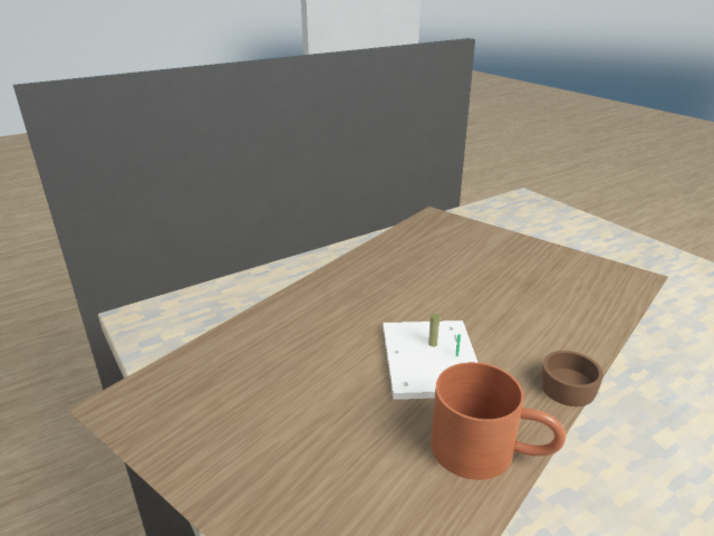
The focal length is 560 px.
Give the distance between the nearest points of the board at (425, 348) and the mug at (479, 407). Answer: 0.03 meters
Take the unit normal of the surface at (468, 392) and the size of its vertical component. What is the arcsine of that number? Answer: 0 deg
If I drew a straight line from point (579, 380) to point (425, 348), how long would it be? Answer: 0.17 meters
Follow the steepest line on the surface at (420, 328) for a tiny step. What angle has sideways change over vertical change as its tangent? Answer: 90 deg
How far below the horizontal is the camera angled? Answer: 29 deg
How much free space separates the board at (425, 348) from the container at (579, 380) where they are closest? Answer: 0.06 meters
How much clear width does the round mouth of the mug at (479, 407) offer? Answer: 0.07 meters
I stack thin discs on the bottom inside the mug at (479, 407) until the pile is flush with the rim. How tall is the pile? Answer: 0.07 meters
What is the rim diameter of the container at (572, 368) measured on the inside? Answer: 0.05 meters
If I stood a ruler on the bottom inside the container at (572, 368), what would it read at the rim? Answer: 0.02 meters
